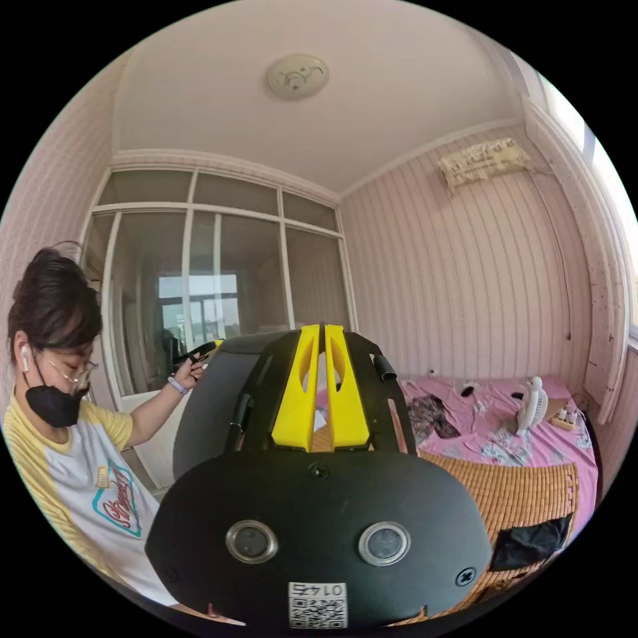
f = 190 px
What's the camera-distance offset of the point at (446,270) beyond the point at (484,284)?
Roughly 0.9 ft.
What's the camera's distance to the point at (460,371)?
Roughly 5.0 ft.
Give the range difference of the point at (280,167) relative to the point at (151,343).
Roughly 1.7 ft.
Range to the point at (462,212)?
Roughly 4.2 ft.
